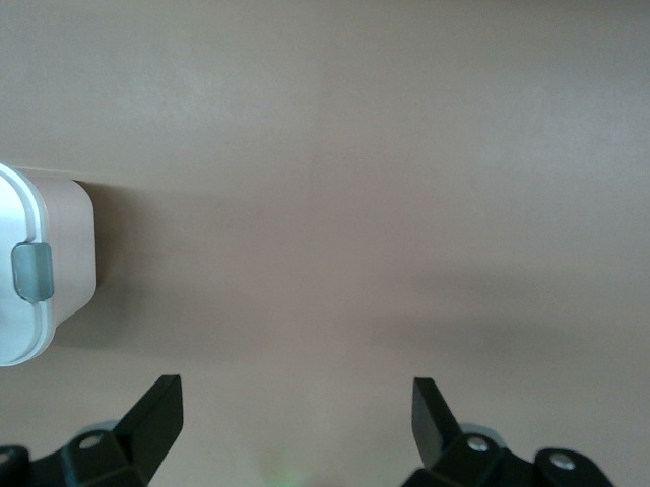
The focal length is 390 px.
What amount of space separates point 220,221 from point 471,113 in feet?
1.262

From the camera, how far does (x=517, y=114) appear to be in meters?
0.536

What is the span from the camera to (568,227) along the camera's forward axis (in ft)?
1.853

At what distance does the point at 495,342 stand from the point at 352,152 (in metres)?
0.360

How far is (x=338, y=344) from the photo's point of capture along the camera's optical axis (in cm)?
60.6

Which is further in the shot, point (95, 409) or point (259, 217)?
point (95, 409)

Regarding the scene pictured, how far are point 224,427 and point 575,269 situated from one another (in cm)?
59.8

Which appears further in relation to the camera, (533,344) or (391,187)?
(533,344)

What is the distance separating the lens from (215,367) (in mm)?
618

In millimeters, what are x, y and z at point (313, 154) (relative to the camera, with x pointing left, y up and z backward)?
(20, 127, -552)

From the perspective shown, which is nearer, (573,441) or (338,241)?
(338,241)

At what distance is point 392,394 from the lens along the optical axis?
62.0 cm

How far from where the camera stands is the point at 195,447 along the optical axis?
2.120 feet

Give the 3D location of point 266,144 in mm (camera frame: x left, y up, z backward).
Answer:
(85, 141, -551)

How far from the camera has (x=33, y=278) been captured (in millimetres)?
413

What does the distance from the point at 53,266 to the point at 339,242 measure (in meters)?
0.361

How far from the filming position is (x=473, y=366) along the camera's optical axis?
1.996 ft

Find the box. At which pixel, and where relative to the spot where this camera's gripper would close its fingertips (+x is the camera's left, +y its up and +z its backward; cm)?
(62, 254), offset (31.6, 4.9, -31.7)
